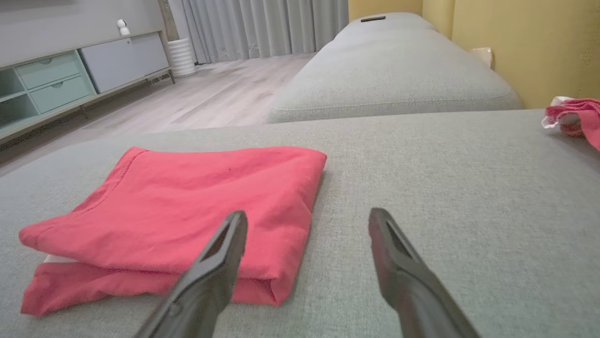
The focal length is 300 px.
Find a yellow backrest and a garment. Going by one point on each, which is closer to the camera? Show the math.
Yellow backrest: pixel (580, 13), depth ≈ 46.2 cm
Garment: pixel (135, 234), depth ≈ 21.7 cm
Compare the depths: 21.7 < 46.2
Closer: garment
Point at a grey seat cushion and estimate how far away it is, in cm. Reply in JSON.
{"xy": [391, 70], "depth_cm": 72.1}
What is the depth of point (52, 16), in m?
2.16
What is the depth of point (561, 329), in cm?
15.6
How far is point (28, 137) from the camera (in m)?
2.02
